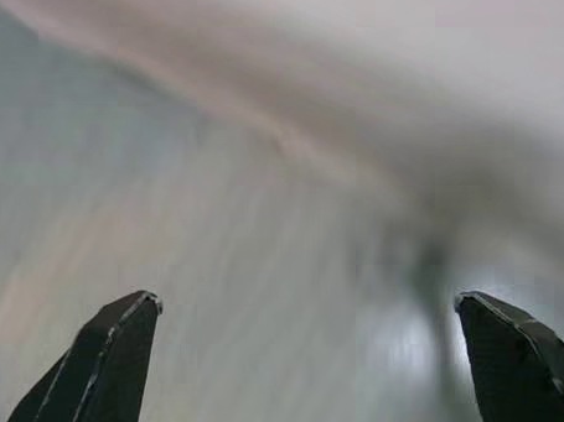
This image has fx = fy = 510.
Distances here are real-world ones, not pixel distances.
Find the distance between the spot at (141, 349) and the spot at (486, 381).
Just about 0.069 meters.
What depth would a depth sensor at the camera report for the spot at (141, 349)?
Estimated at 0.099 meters.
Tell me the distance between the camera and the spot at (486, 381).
Somewhere near 0.099 meters.
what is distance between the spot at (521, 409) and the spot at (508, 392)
They're about 0.005 meters apart.
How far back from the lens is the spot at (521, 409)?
The spot at (521, 409) sits about 0.082 meters away.
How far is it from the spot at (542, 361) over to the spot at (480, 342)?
Somewhere around 0.024 meters.
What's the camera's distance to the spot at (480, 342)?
Its depth is about 0.102 meters.
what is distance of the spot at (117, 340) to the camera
0.081 meters from the camera.
